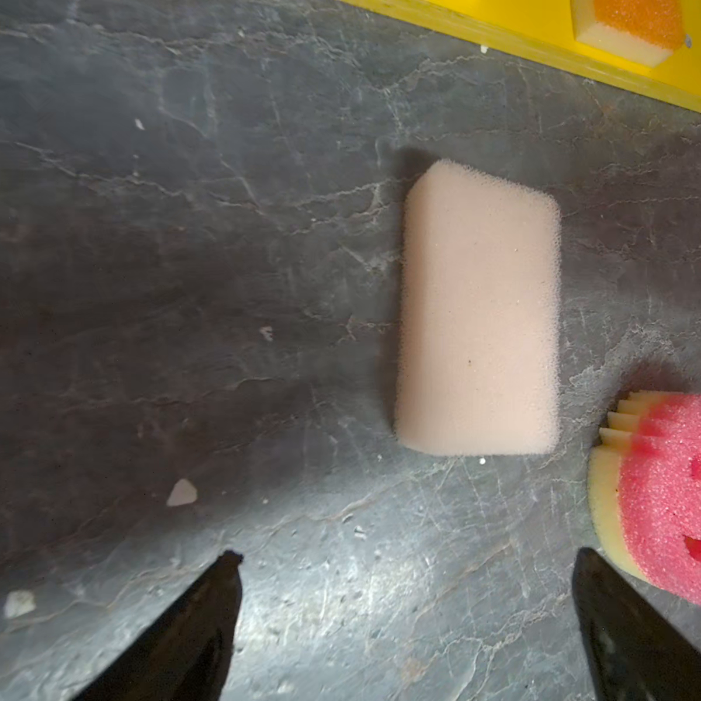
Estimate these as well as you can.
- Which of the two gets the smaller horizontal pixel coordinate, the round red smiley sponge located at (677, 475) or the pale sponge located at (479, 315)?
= the pale sponge
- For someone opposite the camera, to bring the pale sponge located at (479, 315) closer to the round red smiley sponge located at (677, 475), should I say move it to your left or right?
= left
